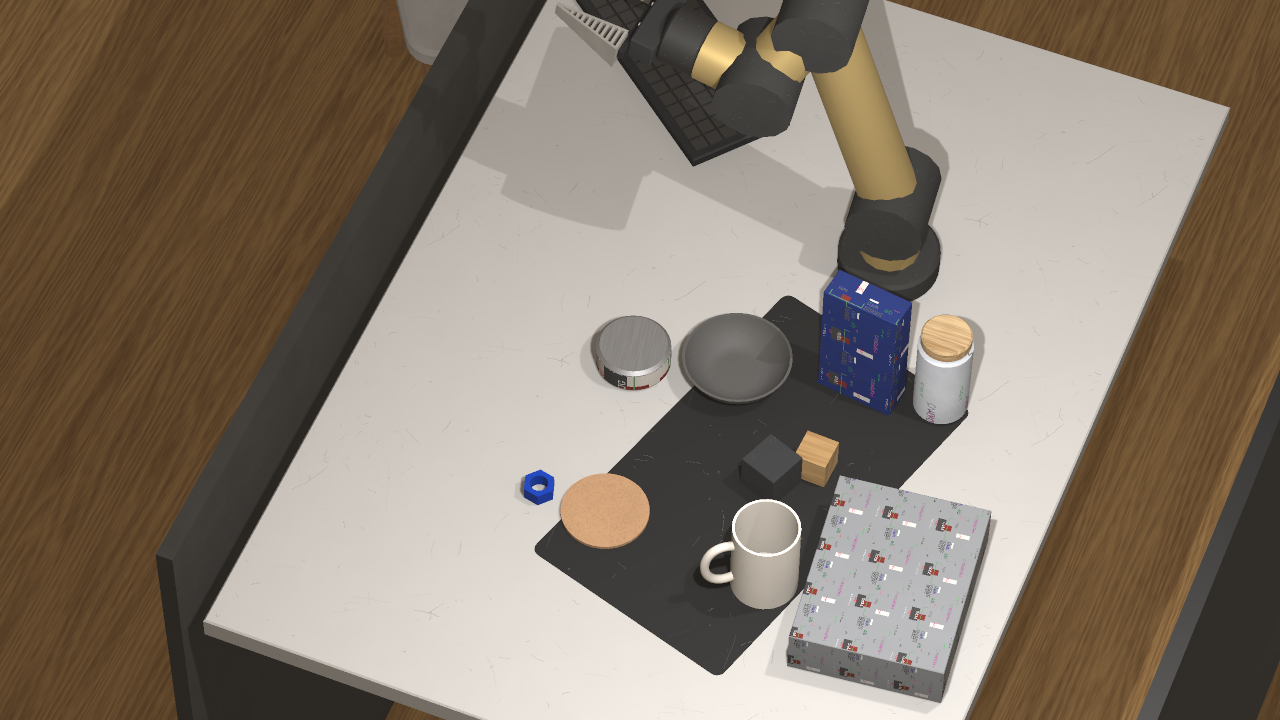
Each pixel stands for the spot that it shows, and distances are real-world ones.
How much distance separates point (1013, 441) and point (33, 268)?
1.788 meters

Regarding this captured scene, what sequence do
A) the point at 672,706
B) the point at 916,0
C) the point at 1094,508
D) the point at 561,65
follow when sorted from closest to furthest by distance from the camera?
the point at 672,706 < the point at 561,65 < the point at 1094,508 < the point at 916,0

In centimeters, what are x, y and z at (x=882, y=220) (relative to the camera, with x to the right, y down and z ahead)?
(27.1, -15.6, 537.6)

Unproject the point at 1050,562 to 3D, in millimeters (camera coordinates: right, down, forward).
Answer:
(542, 268, 6353)

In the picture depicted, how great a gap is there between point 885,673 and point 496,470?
512 millimetres

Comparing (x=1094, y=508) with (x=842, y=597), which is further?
(x=1094, y=508)

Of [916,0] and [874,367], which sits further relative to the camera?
[916,0]

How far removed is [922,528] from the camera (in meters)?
5.233

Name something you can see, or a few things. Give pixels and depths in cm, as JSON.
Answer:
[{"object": "box", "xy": [864, 342], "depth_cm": 531.3}, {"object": "nut", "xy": [541, 480], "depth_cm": 533.1}]

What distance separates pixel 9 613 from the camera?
629.6 centimetres

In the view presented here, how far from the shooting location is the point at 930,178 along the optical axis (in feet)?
17.761

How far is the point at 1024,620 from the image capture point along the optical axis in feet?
20.666

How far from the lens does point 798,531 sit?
5.177 metres

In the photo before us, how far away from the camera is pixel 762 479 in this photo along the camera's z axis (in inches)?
208.49

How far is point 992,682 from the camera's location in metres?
6.242

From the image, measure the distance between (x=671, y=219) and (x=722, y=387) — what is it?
9.81 inches

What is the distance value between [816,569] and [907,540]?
0.107 meters

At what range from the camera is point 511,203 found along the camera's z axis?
5571 millimetres
